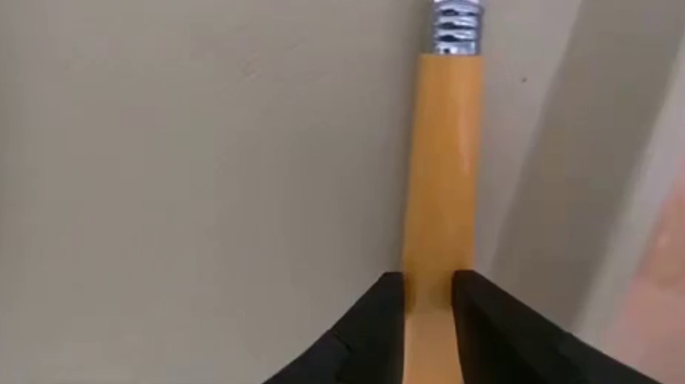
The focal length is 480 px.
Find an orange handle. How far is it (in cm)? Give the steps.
Pixel: (445, 139)
Edges: (405, 245), (472, 248)
Size in pixels = sqrt((472 - 405)**2 + (248 - 245)**2) = 67 px
Actual size ~ 1.5 cm
Depth = focal length * actual size / size in pixels = 480 * 1.5 / 67 = 10.7 cm
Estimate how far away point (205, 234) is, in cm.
10.7
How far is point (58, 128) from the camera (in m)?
0.096
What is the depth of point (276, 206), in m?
0.107
